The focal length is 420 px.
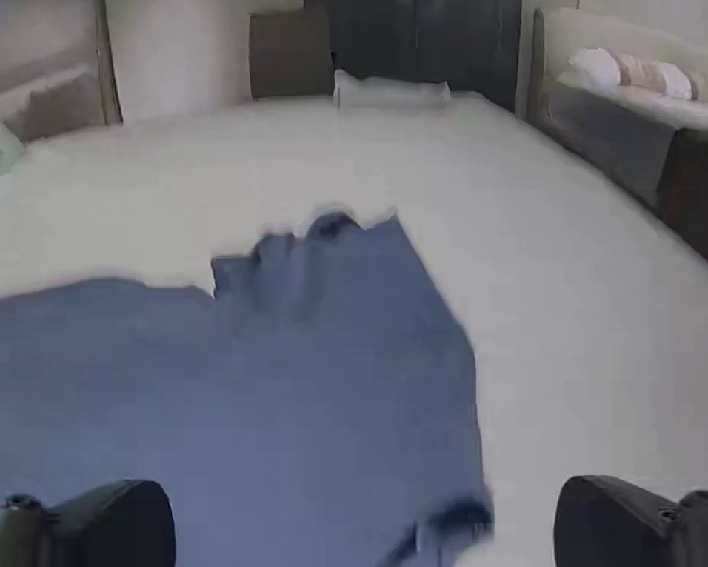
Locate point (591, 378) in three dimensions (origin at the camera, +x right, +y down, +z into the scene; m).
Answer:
(0.177, 0.071, 0.277)

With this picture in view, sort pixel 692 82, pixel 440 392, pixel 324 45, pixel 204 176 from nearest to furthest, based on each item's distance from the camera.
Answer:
pixel 440 392 < pixel 204 176 < pixel 324 45 < pixel 692 82

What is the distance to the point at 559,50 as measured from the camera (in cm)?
227.2

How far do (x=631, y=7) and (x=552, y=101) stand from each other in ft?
3.73

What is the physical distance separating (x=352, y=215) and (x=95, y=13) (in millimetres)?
2824

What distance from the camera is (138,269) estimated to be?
41.9 cm

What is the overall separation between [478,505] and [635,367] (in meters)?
0.18

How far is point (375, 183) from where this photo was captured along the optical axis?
0.59 metres

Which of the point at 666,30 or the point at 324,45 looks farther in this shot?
the point at 666,30

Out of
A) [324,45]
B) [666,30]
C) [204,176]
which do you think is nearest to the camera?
[204,176]

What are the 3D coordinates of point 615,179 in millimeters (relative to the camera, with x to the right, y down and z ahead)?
(1280, -515, 1768)

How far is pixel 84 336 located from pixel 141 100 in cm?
278.0

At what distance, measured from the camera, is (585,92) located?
6.493ft

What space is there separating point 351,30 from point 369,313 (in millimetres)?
2673

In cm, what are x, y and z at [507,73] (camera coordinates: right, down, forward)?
(106.6, -148.6, 259.9)

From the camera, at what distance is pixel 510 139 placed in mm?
789

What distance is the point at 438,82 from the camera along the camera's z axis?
264.8 centimetres

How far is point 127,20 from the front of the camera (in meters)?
2.17

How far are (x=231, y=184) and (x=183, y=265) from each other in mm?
228

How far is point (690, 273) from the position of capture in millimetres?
384

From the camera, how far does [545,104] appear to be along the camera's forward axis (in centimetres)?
247.4

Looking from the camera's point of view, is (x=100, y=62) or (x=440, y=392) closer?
(x=440, y=392)

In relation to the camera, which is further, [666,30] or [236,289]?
[666,30]
